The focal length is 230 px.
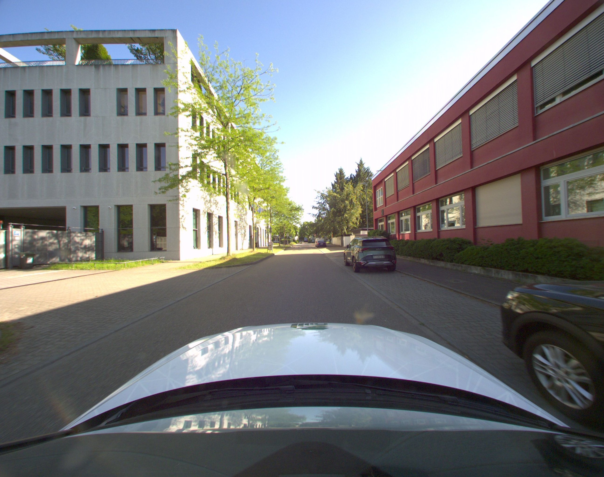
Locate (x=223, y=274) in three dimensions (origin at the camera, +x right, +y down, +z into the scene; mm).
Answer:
(-3853, 1729, 10536)

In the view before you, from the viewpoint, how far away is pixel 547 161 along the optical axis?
746cm

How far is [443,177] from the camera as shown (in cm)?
1344

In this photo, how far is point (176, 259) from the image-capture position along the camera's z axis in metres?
18.2

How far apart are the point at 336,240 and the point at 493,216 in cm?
3828

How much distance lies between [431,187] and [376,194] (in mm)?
11733

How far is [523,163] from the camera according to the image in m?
8.18

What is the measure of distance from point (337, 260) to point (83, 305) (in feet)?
44.7

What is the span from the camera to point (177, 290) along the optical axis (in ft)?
23.6

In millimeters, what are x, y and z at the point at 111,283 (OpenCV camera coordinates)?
(-7251, 1704, 8420)

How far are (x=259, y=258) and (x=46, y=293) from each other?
479 inches

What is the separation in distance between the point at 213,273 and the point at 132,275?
3.54m

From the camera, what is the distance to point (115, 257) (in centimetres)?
1815

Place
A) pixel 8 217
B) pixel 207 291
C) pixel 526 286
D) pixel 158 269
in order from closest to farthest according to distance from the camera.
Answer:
pixel 526 286, pixel 207 291, pixel 158 269, pixel 8 217

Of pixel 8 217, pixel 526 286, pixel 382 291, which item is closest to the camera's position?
pixel 526 286

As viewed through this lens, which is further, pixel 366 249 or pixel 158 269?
pixel 158 269

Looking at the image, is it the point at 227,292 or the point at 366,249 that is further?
the point at 366,249

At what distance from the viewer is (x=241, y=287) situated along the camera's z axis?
7.49m

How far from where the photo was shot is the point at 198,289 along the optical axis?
7569mm

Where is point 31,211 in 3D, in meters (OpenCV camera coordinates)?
(-24.39, -2.28, 20.05)

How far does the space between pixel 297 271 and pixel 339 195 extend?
1184 inches

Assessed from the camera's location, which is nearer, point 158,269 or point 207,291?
point 207,291

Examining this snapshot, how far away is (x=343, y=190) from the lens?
39041 mm
